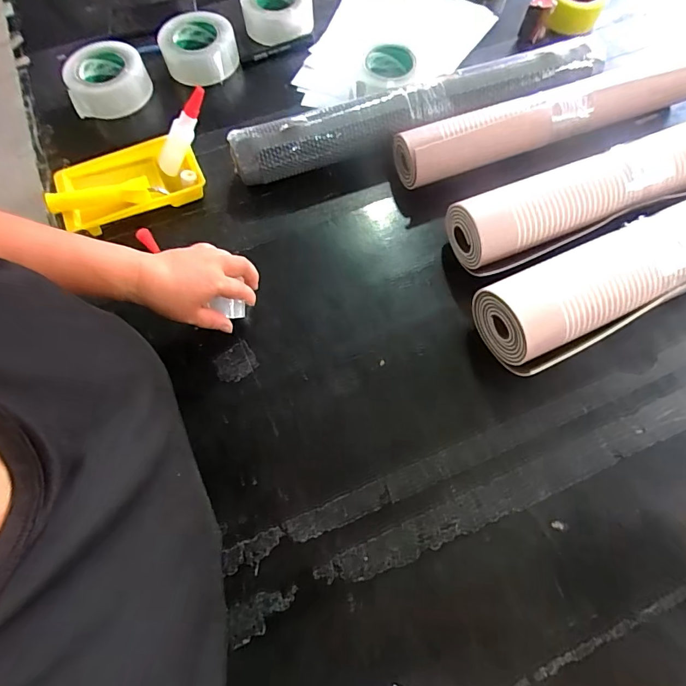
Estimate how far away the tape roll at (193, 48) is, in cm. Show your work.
Endpoints: (159, 48), (238, 49)
Actual size ≈ 14.1 cm
Size in pixels = √((238 - 159)² + (49 - 48)²) = 79 px
Focal length ≈ 430 px
Distance = focal length × actual size / size in pixels = 430 × 14.1 / 79 = 76.7 cm
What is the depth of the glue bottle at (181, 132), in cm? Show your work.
Endpoints: (201, 87), (165, 174)
Actual size ≈ 14.3 cm
Size in pixels = √((201 - 165)² + (174 - 87)²) = 94 px
Distance = focal length × actual size / size in pixels = 430 × 14.3 / 94 = 65.4 cm
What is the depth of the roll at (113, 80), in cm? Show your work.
Endpoints: (62, 80), (151, 80)
Actual size ≈ 15.5 cm
Size in pixels = 151 - 62 = 89 px
Distance = focal length × actual size / size in pixels = 430 × 15.5 / 89 = 74.9 cm
